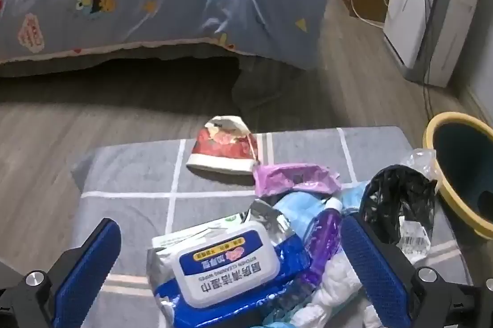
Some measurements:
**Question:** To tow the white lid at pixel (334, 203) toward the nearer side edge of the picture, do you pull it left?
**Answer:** no

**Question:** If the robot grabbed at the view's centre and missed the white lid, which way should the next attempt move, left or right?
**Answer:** right

